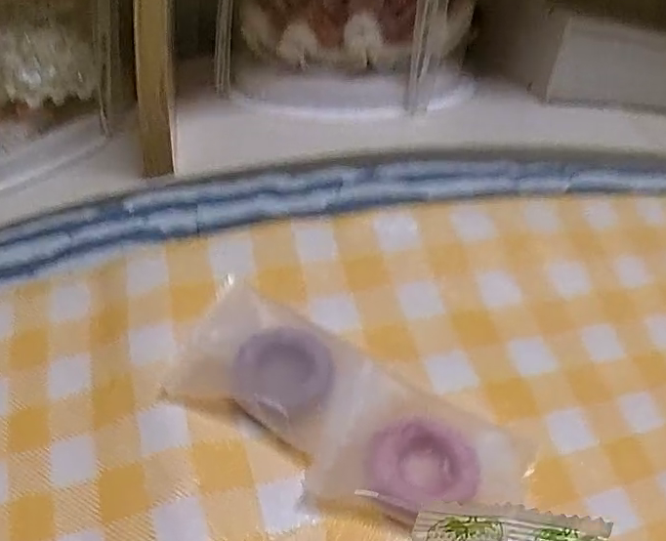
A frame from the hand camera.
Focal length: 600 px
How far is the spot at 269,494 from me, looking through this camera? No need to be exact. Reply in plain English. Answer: The spot at 269,494 sits about 209 mm away.
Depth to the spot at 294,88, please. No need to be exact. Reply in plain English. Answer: 413 mm or so.
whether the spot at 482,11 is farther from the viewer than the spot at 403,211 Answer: Yes.
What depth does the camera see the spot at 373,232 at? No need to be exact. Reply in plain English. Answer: It's about 312 mm away.
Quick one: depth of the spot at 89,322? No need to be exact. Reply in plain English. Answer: 266 mm or so.
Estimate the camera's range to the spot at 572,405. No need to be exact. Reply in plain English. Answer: 240 mm or so.
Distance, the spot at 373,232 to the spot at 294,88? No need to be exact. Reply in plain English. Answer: About 158 mm apart.
